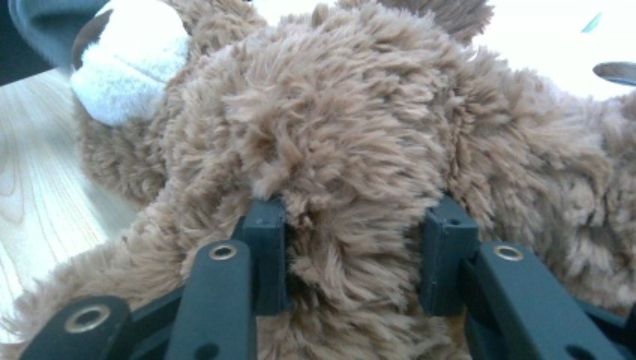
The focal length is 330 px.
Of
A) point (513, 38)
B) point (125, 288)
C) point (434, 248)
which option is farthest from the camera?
point (513, 38)

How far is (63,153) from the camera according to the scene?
0.902 ft

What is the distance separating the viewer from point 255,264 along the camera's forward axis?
7.0cm

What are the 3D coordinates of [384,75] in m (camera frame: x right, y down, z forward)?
(0.018, -0.027, 0.086)

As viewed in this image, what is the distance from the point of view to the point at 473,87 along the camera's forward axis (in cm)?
8.9

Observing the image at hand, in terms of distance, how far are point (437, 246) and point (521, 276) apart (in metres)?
0.017

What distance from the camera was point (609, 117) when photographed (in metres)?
0.086

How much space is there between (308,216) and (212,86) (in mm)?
50

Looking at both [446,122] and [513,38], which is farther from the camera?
[513,38]

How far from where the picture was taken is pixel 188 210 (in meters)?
0.095

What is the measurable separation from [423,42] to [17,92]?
49.2 centimetres

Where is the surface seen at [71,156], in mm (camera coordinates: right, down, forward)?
(-206, -19, 271)

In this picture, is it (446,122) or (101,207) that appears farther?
(101,207)

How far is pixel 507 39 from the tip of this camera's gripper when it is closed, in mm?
355

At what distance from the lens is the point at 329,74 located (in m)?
0.087

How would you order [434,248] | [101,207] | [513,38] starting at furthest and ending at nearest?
[513,38] > [101,207] > [434,248]

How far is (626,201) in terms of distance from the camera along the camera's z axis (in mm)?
80

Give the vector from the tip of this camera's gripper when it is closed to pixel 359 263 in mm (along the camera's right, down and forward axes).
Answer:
(1, 14, -33)

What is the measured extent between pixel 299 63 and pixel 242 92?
18 millimetres

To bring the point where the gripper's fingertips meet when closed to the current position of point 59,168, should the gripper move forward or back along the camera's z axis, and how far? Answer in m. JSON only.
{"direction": "forward", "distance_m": 0.147}

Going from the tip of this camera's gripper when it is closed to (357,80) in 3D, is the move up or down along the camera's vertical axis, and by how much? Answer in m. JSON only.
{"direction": "up", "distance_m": 0.033}

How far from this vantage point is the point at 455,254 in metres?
0.072

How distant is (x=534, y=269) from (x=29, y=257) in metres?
0.254

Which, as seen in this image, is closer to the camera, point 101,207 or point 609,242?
point 609,242

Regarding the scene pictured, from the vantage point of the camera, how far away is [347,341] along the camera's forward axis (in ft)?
0.257

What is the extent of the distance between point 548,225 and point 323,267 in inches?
2.34

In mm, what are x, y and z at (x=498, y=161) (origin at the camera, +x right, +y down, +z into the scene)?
(47, -5, 84)
